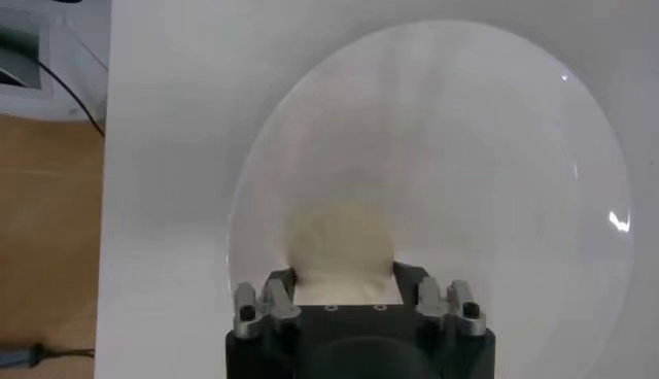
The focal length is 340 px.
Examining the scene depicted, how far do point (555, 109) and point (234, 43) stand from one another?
240mm

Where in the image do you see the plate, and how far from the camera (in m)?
(494, 156), 0.260 m

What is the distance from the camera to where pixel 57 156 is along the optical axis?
3.019 feet

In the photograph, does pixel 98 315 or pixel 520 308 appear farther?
pixel 520 308

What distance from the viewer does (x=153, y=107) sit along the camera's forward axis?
221 millimetres

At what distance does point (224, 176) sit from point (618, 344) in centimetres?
37.4

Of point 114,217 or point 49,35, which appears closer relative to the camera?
point 114,217

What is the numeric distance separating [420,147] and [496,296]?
13.7 cm

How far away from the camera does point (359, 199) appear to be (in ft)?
0.799

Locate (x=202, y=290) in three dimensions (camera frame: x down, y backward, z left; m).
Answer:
(0.066, -0.236, 0.091)

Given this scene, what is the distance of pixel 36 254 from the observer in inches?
36.76

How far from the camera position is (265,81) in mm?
232

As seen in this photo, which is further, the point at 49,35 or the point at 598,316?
the point at 49,35

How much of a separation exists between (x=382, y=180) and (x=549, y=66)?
14.7 centimetres

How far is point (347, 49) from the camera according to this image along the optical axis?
0.215 meters

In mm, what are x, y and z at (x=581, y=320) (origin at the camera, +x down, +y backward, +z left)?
(104, -280, -208)

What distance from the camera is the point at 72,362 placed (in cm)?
97.2

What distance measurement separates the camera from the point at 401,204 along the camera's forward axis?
0.251 metres
